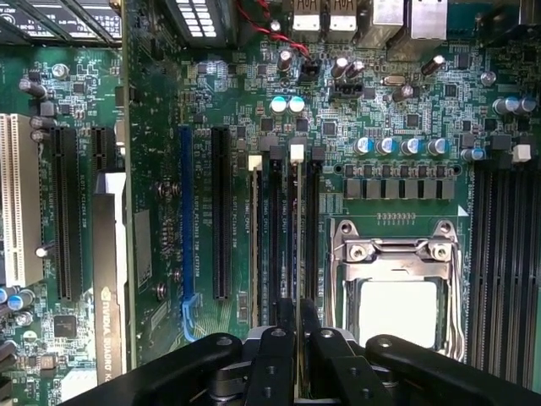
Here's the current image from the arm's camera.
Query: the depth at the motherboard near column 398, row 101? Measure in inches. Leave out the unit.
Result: 7
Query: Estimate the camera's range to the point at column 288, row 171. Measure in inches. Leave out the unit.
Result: 7
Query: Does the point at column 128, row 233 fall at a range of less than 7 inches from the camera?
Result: yes
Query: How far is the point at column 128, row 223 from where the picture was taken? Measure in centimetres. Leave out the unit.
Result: 11
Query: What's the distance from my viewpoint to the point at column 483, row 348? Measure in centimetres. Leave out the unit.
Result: 19
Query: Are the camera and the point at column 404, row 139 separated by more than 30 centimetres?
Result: no
